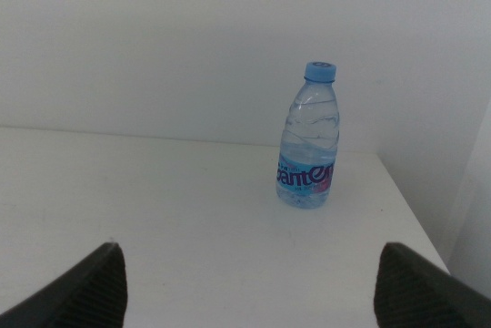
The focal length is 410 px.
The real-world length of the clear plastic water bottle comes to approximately 16.7 centimetres.
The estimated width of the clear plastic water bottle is 6.1 centimetres.
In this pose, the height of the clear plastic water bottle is 16.7 centimetres.
